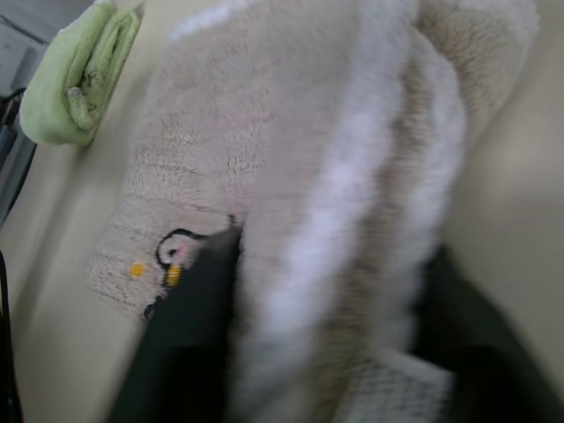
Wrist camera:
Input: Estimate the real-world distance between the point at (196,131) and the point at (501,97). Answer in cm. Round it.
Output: roughly 10 cm
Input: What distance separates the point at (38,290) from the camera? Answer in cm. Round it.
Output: roughly 32 cm
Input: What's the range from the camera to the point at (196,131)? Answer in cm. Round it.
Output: roughly 13 cm
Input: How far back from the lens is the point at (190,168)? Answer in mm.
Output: roughly 126 mm
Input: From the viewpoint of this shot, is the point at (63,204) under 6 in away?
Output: no
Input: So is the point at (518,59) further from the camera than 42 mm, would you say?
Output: yes
